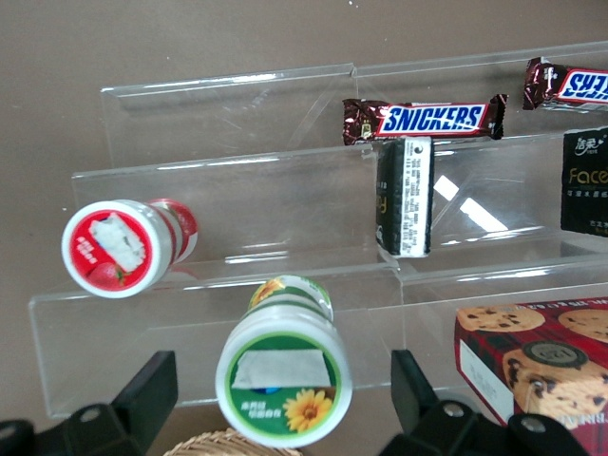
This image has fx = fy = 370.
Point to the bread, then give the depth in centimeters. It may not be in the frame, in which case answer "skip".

skip

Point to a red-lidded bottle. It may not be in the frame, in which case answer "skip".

(118, 244)

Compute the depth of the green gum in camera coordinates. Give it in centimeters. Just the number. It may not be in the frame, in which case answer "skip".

14.3

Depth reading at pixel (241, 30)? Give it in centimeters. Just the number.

35.0

